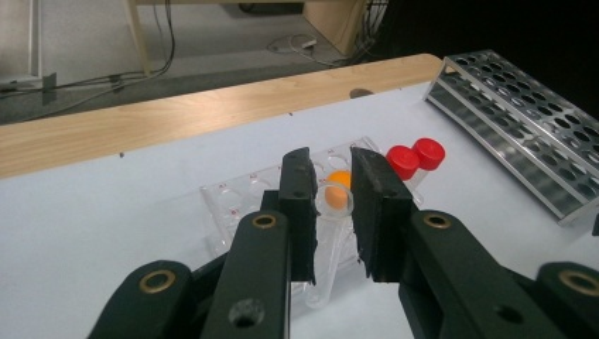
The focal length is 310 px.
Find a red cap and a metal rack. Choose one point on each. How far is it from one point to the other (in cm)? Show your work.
Red cap: pixel (401, 157), depth: about 18.9 cm
Metal rack: pixel (551, 141), depth: about 33.7 cm
Gap across the image: about 21.8 cm
Depth gap = 33.7 - 18.9 = 14.8 cm
Total distance = sqrt(gap across the image^2 + depth gap^2) = sqrt(21.8^2 + 14.8^2) = 26.3 cm
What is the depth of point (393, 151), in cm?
19.1
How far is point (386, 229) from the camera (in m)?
0.080
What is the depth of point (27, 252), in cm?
23.7
